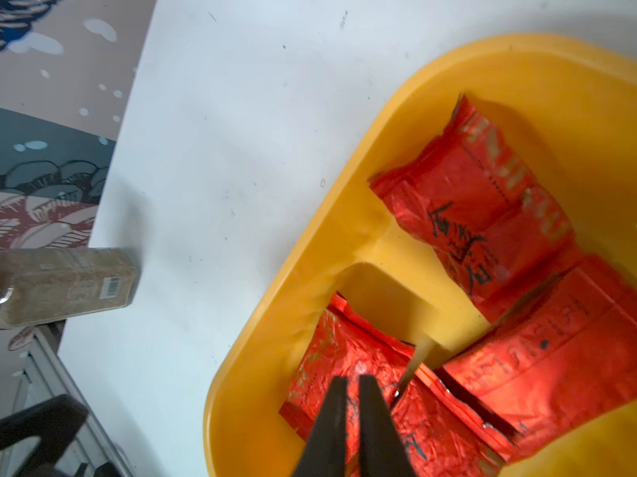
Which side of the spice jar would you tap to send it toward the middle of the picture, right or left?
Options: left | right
left
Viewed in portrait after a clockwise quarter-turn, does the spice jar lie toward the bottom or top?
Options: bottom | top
top
